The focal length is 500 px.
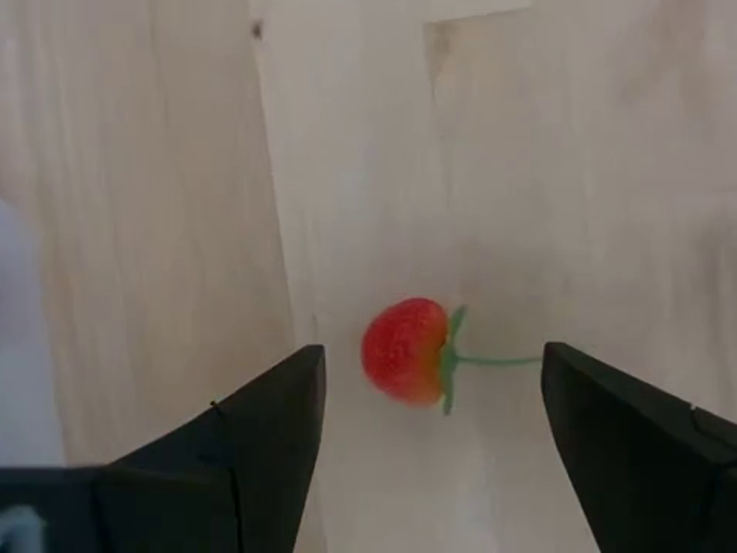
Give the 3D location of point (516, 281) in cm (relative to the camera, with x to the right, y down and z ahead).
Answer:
(4.0, 0.1, 13.4)

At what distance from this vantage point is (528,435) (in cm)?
13.4

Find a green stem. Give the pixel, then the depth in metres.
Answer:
(498, 361), 0.134 metres

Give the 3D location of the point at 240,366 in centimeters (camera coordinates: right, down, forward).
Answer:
(-3.6, 2.5, 13.9)

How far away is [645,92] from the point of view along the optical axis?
13.1 centimetres

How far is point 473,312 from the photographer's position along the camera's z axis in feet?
0.442

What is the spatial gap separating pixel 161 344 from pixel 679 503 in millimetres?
126

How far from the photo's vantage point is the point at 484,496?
135 mm

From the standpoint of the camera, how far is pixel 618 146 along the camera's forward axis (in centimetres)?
13.2

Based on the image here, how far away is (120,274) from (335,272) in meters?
0.061

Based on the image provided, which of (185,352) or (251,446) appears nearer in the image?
(251,446)

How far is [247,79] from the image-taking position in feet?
0.455

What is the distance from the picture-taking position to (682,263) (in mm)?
131

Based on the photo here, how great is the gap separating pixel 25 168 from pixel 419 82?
0.114 metres

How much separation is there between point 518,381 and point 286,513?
7.8 cm

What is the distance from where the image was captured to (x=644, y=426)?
0.225 feet

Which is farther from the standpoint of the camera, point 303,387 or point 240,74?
point 240,74

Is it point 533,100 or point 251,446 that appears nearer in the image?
point 251,446
